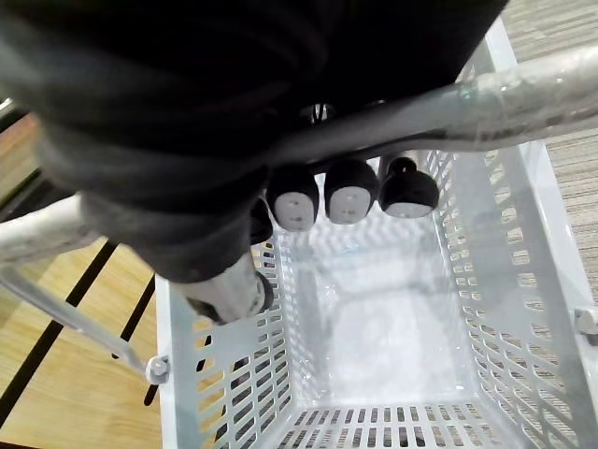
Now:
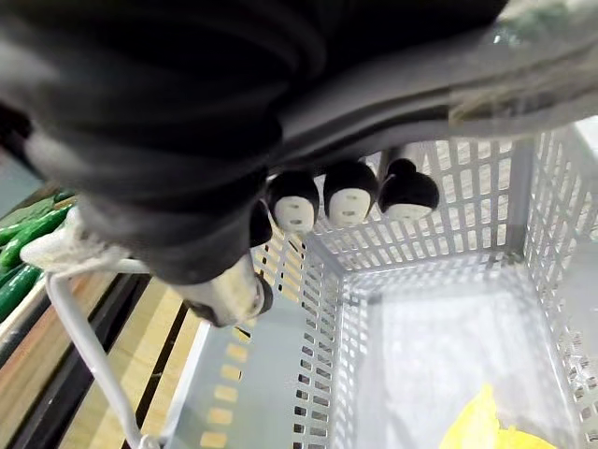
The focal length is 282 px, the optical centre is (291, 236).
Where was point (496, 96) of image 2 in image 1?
moved
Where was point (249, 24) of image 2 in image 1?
on the gripper
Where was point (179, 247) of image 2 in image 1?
on the gripper
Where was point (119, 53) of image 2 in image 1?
on the gripper
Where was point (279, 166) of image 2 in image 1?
on the gripper
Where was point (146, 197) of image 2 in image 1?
on the gripper
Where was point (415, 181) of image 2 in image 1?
on the gripper
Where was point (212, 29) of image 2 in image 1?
on the gripper
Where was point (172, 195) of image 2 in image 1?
on the gripper
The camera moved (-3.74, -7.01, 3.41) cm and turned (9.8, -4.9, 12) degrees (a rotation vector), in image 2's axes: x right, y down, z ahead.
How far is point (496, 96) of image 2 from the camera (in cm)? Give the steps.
In image 1: it moved, so can't triangulate
Estimated depth ≈ 6.5 cm
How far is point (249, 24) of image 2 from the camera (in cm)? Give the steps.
In image 1: it moves with the camera, so can't triangulate
Estimated depth ≈ 4.4 cm
